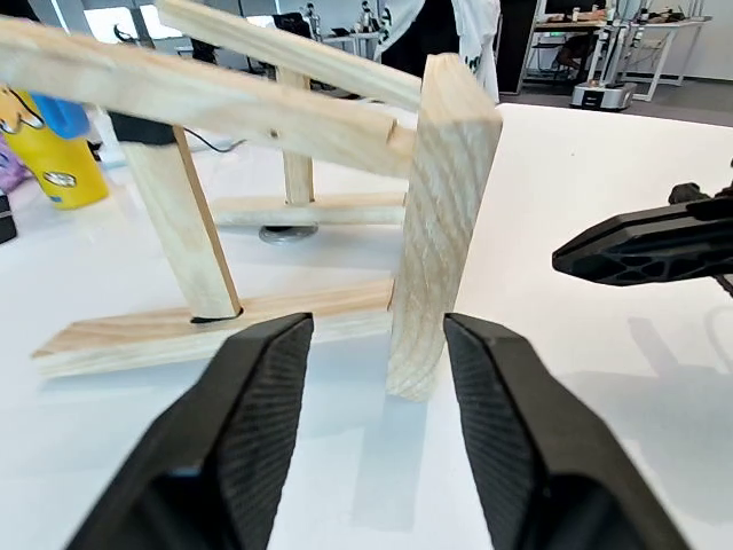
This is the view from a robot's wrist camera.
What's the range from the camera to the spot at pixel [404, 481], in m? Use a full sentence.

Looking through the camera, the spot at pixel [404, 481] is about 0.158 m away.

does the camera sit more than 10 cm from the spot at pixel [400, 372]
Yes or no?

yes

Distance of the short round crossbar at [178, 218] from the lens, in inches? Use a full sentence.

The short round crossbar at [178, 218] is at a depth of 6.6 in.

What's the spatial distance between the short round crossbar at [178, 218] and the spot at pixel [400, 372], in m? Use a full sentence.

The 3D distance between the short round crossbar at [178, 218] and the spot at pixel [400, 372] comes to 0.133 m.

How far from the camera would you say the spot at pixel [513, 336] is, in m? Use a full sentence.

Measured from the camera, the spot at pixel [513, 336] is 0.075 m away.

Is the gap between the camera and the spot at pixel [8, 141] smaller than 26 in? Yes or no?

yes

